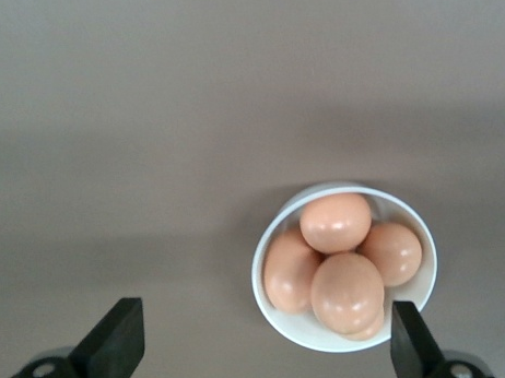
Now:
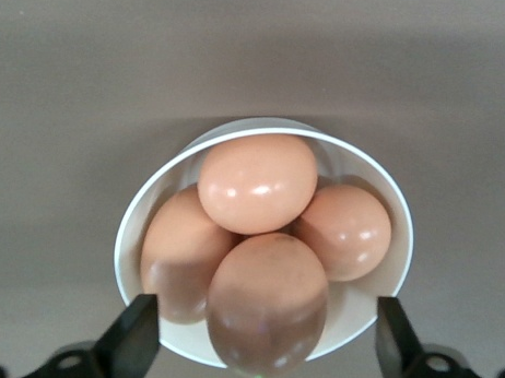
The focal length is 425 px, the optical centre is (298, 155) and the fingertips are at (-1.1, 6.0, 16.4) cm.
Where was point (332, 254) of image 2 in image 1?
[384, 267]
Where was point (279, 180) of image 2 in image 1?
[348, 220]
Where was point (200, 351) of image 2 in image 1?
[303, 334]
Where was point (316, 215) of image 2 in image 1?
[372, 241]
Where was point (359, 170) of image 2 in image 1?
[398, 213]
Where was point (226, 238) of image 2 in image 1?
[318, 257]
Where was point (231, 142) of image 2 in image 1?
[317, 199]
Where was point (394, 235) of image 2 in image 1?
[423, 255]
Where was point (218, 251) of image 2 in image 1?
[313, 265]
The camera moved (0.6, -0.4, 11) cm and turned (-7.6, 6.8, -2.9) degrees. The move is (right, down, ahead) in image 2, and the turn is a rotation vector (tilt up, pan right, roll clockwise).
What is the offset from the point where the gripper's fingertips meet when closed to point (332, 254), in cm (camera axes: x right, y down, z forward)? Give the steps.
Same point in image 1: (384, 267)
Lens distortion: small
Without the rotation = (384, 267) rotated by (7.6, -6.8, 2.9) degrees = (327, 210)
Shift in y = 210 - 254 = -44 px
Pixels from centre = 210 - 155 = 55 px
Depth = (focal length × move down - pixels from centre × move ahead) / shift = (425 × (-0.4) - 55 × 11) / (-44) = (-170 - 605) / (-44) = -775 / (-44) = 17.6 cm
Right of the camera = (x - centre x) × depth / focal length = (332 - 298) × 17.6 / 425 = 1.4 cm
Down from the camera = (y - centre y) × depth / focal length = (254 - 155) × 17.6 / 425 = 4.1 cm
From the fingertips = (right, down, depth) - fingertips = (1.4, 4.1, 17.6) - (-1.1, 6.0, 16.4) = (2.5, -1.9, 1.2) cm
Is that point where the fingertips would close? maybe
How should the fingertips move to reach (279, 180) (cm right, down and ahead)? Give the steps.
Same point in image 1: (348, 220)
Lens distortion: small, but there's too little parallax to triangulate reliably
Depth ≈ 15.5 cm
Right of the camera = (x - centre x) × depth / focal length = (279 - 298) × 15.5 / 425 = -0.7 cm
Down from the camera = (y - centre y) × depth / focal length = (180 - 155) × 15.5 / 425 = 0.9 cm
From the fingertips = (right, down, depth) - fingertips = (-0.7, 0.9, 15.5) - (-1.1, 6.0, 16.4) = (0.4, -5.1, -0.9) cm
Is that point where the fingertips would close? no
